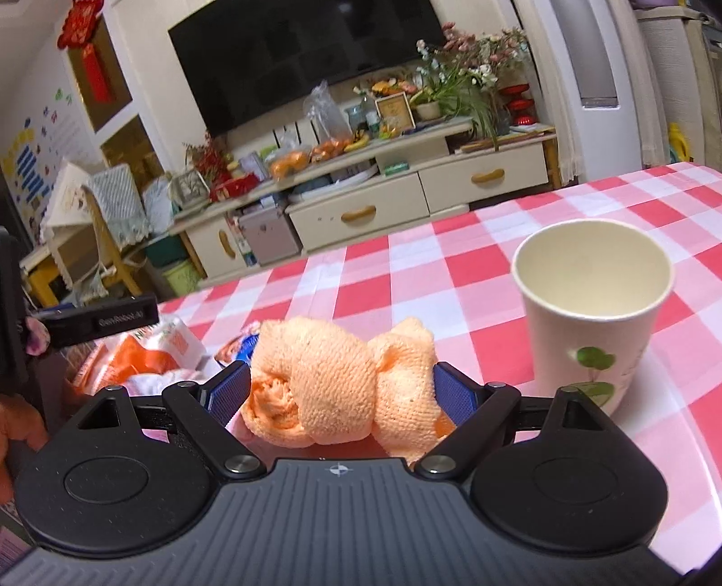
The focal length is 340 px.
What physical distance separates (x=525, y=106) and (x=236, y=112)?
1.23m

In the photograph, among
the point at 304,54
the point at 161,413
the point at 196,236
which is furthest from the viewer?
the point at 196,236

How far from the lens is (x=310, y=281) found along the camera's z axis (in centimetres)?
34.7

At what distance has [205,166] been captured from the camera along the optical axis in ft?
4.50

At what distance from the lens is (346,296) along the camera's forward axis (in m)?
0.29

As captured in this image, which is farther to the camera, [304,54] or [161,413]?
[304,54]

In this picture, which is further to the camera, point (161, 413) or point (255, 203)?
point (255, 203)

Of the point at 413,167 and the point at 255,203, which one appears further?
the point at 255,203

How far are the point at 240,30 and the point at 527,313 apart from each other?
155.0 centimetres

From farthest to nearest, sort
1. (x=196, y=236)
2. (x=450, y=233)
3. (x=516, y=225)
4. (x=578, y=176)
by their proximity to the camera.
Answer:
(x=196, y=236) > (x=578, y=176) > (x=450, y=233) > (x=516, y=225)

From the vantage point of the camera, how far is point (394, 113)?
113.0cm

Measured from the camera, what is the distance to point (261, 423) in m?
0.14

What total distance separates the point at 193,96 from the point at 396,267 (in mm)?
1515

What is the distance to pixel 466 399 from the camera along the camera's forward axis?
0.10 metres

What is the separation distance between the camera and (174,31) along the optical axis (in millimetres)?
1053

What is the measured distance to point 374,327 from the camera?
24.3 centimetres

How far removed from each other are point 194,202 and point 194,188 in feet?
0.24

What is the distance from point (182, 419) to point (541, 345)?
0.12m

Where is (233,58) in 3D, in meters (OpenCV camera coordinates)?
(-0.486, -0.987, 1.136)

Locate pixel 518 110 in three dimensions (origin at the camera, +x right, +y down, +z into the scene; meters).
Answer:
(0.706, -0.729, 1.106)

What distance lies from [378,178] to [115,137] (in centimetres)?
149.2

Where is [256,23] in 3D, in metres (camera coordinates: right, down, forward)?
(-0.382, -1.112, 1.045)

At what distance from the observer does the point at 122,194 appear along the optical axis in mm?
1328
